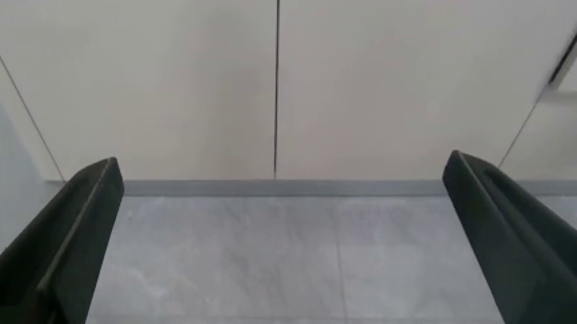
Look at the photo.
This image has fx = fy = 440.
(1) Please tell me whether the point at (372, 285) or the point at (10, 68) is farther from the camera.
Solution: The point at (372, 285)
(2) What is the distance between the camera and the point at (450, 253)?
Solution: Around 940 mm
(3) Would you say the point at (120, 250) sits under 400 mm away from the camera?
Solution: No
